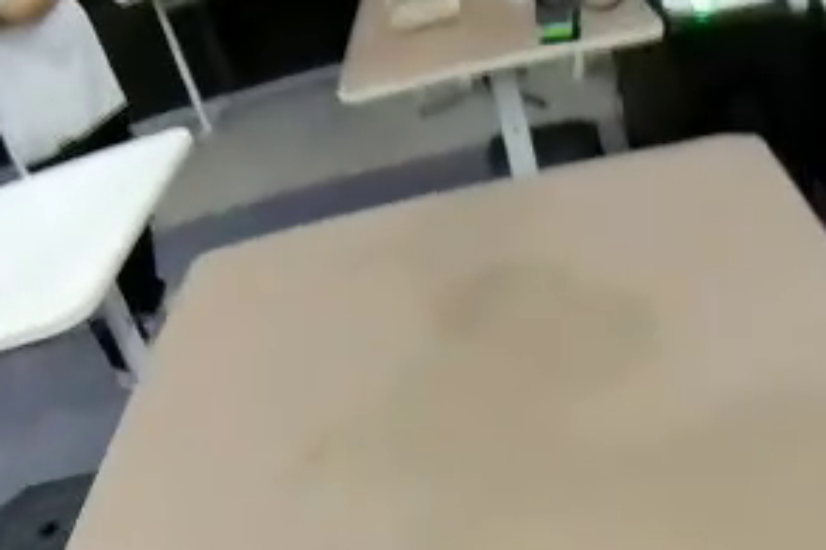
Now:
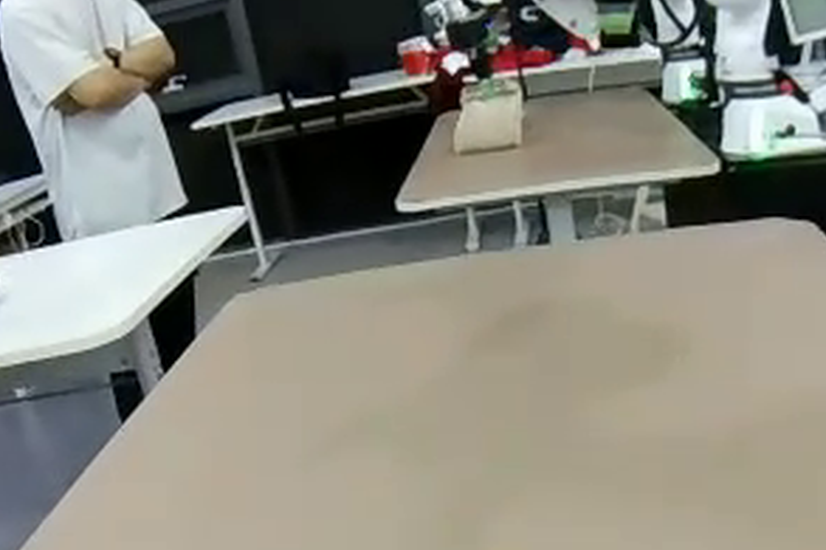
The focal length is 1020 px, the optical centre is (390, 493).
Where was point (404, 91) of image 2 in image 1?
out of view
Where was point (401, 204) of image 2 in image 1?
[345, 92]
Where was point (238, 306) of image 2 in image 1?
[205, 267]
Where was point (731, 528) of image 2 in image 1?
out of view
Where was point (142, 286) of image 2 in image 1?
[101, 244]
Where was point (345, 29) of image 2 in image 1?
out of view
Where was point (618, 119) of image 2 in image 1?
out of view
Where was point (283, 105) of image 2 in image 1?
out of view
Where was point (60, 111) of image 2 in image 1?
out of view
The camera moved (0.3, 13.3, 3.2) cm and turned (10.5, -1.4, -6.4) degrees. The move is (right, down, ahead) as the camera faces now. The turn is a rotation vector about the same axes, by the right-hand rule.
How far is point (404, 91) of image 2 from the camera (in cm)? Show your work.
Match in image 1: out of view, so can't triangulate
Estimated depth: about 380.9 cm
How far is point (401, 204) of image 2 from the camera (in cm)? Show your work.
Match in image 1: (345, 92)
Lens distortion: too large to triangulate
Estimated depth: about 176.7 cm
